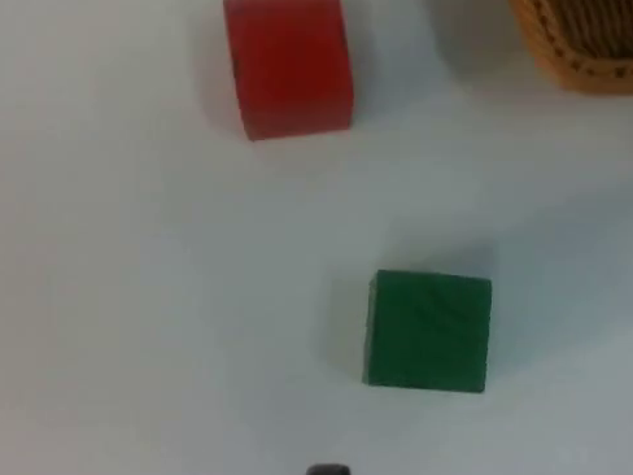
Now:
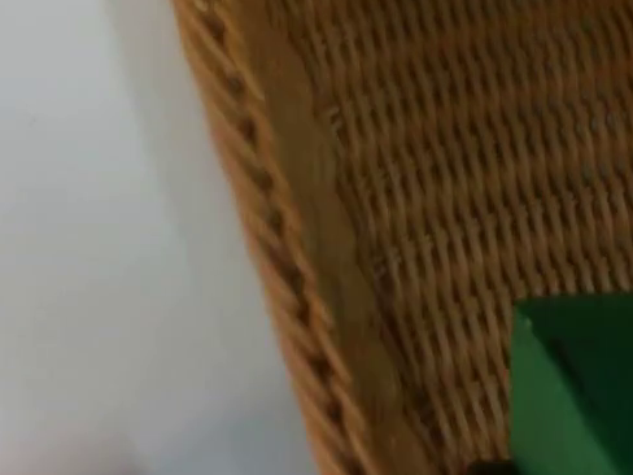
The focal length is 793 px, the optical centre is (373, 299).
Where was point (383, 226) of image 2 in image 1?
out of view
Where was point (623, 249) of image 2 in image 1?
out of view
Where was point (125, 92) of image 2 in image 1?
out of view
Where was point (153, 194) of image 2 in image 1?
out of view
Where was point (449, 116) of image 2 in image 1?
out of view
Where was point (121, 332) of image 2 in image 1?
out of view
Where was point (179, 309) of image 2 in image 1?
out of view
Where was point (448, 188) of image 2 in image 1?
out of view
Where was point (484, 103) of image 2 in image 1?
out of view
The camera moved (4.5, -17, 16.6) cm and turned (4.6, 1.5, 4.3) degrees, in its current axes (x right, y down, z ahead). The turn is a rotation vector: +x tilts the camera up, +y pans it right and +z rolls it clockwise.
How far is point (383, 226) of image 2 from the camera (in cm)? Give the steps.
In image 1: out of view, so can't triangulate
Depth by eye ~ 24.2 cm
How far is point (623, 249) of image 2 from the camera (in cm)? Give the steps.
In image 1: out of view, so can't triangulate
Depth by eye ~ 24.6 cm
